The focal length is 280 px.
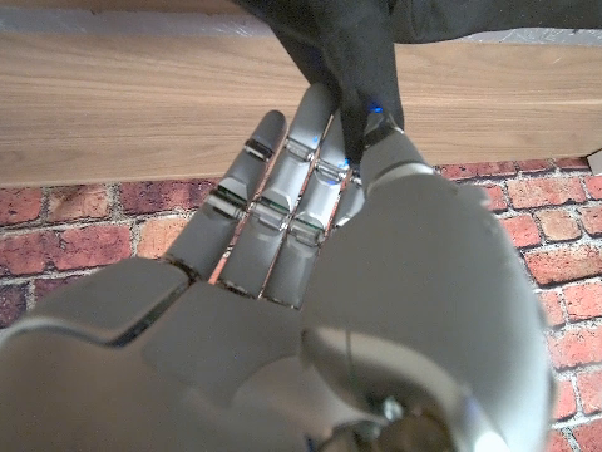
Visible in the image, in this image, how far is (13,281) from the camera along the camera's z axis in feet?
1.343

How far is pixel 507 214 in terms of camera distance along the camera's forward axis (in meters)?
0.542

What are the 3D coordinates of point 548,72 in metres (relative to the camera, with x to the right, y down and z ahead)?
(0.300, -0.171, 0.342)

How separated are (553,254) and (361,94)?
2.049 feet

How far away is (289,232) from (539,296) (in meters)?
0.593

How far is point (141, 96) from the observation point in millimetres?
287

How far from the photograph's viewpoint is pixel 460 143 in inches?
18.94

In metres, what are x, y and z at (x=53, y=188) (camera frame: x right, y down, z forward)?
(-0.394, -0.054, 0.447)

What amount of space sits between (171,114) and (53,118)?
0.117 m

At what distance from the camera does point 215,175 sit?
456 mm

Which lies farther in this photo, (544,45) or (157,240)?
(157,240)

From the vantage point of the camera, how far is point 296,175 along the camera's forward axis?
0.393 ft

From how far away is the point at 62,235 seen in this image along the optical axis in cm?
43.0

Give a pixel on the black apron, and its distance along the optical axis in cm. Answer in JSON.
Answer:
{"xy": [349, 63], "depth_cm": 10.8}

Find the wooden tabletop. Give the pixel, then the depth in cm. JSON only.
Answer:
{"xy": [84, 113], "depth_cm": 29.7}

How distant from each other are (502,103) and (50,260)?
0.688 m

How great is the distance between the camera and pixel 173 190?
47.3 cm

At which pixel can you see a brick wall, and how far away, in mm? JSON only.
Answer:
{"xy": [21, 239], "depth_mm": 420}

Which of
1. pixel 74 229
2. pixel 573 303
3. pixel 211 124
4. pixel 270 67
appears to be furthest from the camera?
pixel 573 303

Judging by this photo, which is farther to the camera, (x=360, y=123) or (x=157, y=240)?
(x=157, y=240)
